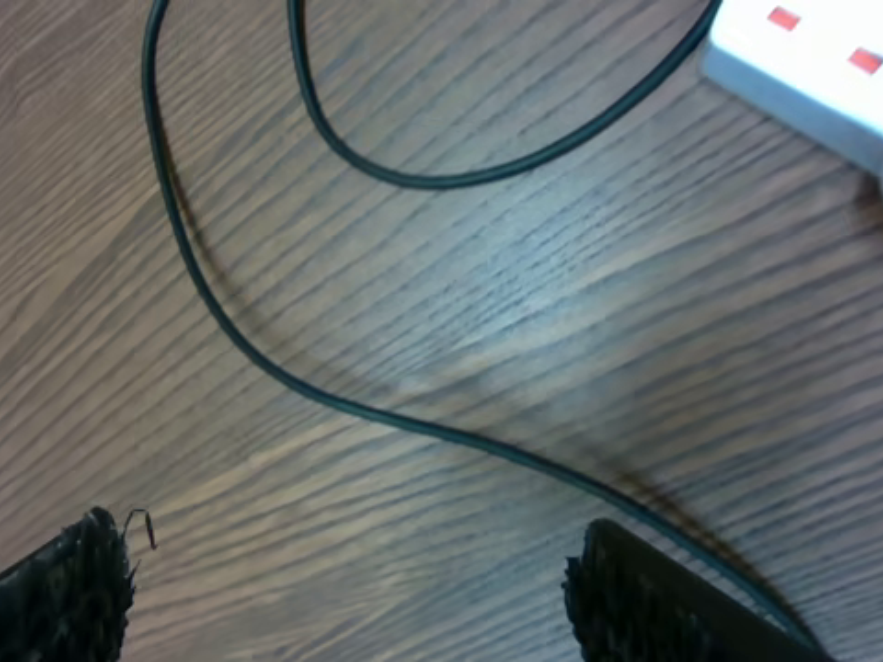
Projected onto the approach axis, the distance from the fingertips to the white adapter comes to 0.096 m.
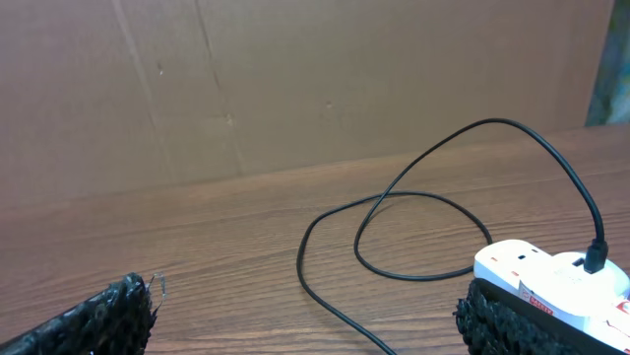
Projected onto the approach axis, the distance from the fingertips to the white adapter comes to 0.098 m.
